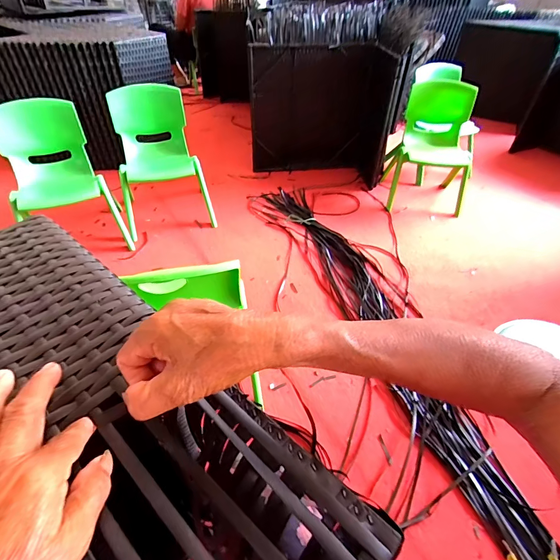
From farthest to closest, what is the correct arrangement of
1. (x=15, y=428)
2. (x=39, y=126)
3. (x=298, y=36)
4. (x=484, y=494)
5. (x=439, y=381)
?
(x=298, y=36)
(x=39, y=126)
(x=484, y=494)
(x=439, y=381)
(x=15, y=428)

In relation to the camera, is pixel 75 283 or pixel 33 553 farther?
pixel 75 283

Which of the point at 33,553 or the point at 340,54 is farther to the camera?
the point at 340,54

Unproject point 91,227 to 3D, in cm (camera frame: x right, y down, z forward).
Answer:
(-83.3, -23.1, 157.1)

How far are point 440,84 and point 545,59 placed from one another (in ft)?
1.985

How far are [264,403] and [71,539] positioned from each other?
2.742 feet

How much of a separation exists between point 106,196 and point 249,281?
2.114 ft

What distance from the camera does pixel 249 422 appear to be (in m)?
0.251

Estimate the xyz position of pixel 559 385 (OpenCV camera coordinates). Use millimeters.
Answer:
(187, 71, 238)

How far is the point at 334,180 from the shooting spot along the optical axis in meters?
1.891

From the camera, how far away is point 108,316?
31.0 cm

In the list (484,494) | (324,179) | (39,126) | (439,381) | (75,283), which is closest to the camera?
(439,381)

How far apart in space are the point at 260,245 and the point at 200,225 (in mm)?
323

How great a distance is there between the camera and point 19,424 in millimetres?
204

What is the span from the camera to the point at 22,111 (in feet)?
4.108

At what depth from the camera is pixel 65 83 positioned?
1696 mm

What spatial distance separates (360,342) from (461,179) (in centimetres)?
153.5

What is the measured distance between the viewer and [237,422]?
25.4cm

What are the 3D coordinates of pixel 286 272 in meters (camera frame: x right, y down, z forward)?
(0.023, -0.029, 1.373)

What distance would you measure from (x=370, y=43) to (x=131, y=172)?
3.982 feet

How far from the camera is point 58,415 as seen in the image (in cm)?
25.0

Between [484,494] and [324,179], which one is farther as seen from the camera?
[324,179]

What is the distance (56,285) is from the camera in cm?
33.7
